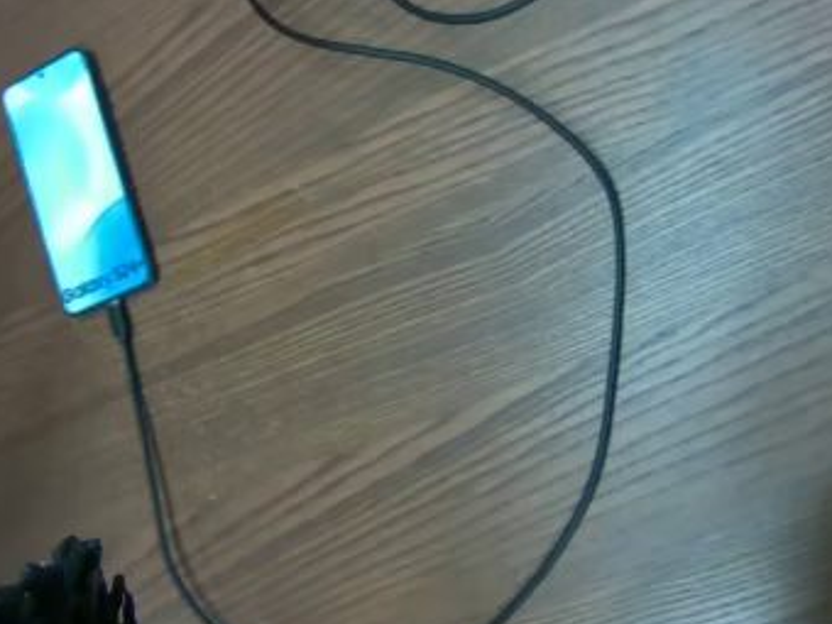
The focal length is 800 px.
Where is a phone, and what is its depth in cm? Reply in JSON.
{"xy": [62, 130], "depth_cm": 50.1}
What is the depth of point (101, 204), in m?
0.495
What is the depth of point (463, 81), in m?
0.430
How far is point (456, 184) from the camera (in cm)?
43.3
